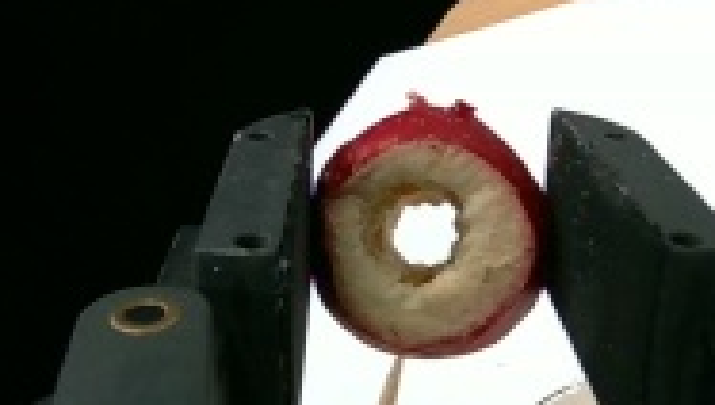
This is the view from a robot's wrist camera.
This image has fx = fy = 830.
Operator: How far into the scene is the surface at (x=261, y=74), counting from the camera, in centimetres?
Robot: 147.0cm.
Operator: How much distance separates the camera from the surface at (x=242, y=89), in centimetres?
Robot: 145.2cm.
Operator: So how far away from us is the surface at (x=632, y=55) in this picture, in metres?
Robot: 0.385m.
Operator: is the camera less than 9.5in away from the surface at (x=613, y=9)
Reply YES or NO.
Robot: NO.
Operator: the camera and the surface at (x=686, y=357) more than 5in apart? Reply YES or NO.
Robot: NO.
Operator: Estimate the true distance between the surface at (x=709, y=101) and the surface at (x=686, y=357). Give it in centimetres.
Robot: 27.7cm.
